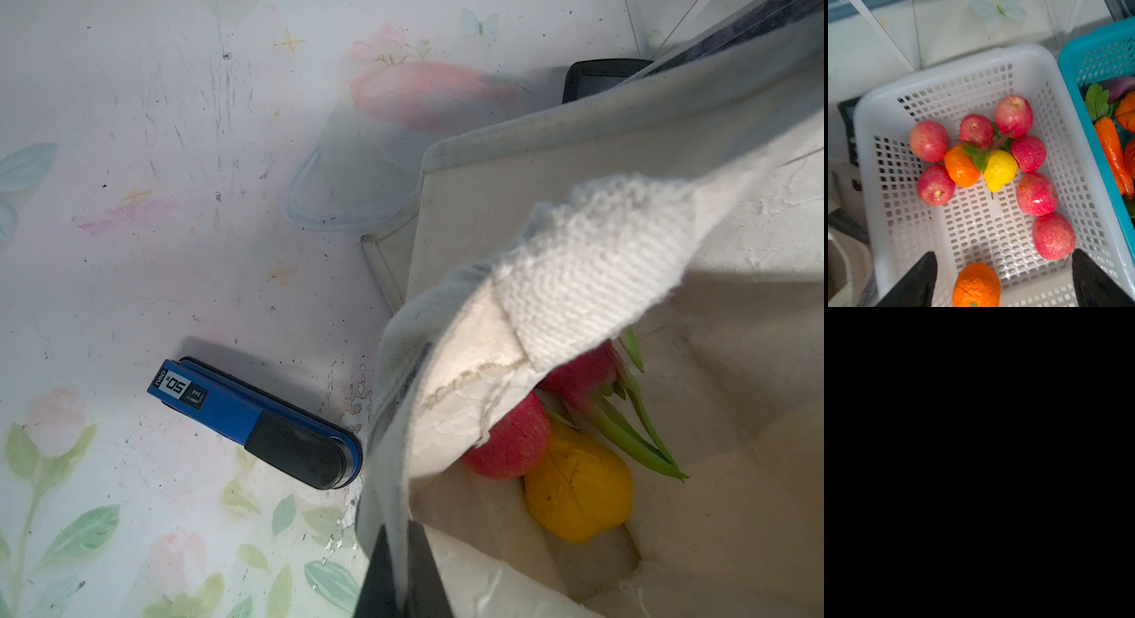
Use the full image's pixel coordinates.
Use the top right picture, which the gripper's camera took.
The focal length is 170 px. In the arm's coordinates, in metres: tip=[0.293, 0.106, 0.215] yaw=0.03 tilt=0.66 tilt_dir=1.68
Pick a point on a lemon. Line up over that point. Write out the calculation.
Lemon: at (1000, 170)
Spot straight below the gripper: (1007, 216)
Offset right in the image ≈ -0.008 m
Offset up in the image ≈ 0.066 m
Image right, in the arm's axes = (cos(yaw), sin(yaw)) = (cos(0.03), sin(0.03)) = (1.000, 0.030)
Image up, in the arm's axes = (-sin(yaw), cos(yaw)) = (-0.030, 1.000)
Move = offset right · image right + offset up · image up = -0.008 · (1.000, 0.030) + 0.066 · (-0.030, 1.000) = (-0.010, 0.066) m
New position = tip + move = (0.293, 0.106) + (-0.010, 0.066) = (0.283, 0.172) m
Length of the move = √((-0.010)² + 0.066²) = 0.067 m
Lined up already (within 0.02 m)? 0.067 ≥ 0.02, so no
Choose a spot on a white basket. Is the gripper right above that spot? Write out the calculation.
White basket: at (937, 69)
Spot straight below the gripper: (1007, 216)
Offset right in the image ≈ -0.085 m
Offset up in the image ≈ 0.186 m
Image right, in the arm's axes = (cos(yaw), sin(yaw)) = (cos(0.03), sin(0.03)) = (1.000, 0.030)
Image up, in the arm's axes = (-sin(yaw), cos(yaw)) = (-0.030, 1.000)
Move = offset right · image right + offset up · image up = -0.085 · (1.000, 0.030) + 0.186 · (-0.030, 1.000) = (-0.091, 0.183) m
New position = tip + move = (0.293, 0.106) + (-0.091, 0.183) = (0.202, 0.289) m
Length of the move = √((-0.091)² + 0.183²) = 0.204 m
Lined up (within 0.02 m)? 0.204 ≥ 0.02, so no
